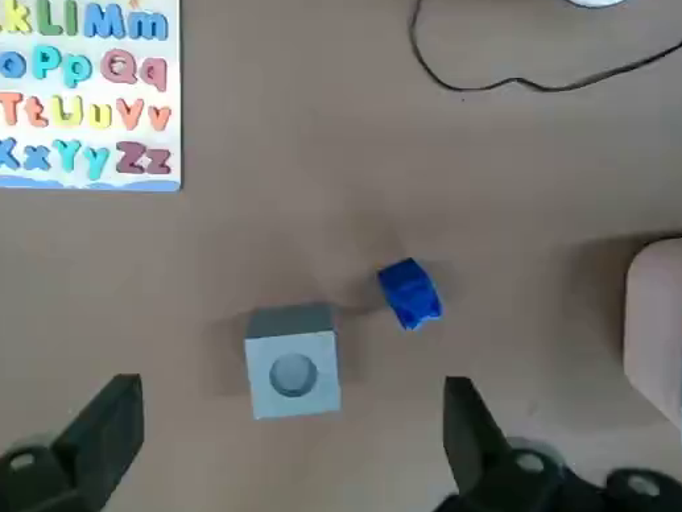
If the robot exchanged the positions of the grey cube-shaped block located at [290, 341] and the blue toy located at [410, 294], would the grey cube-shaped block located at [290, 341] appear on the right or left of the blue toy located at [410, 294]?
Right

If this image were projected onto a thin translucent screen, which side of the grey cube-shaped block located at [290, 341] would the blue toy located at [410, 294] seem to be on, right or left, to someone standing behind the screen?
Left

